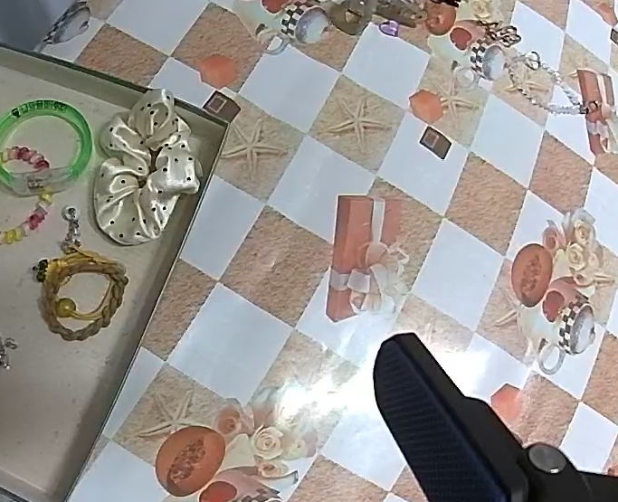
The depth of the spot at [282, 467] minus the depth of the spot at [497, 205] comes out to -3.1 inches.
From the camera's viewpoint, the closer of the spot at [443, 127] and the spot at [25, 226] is the spot at [25, 226].
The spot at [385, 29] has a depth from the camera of 18.3 inches.
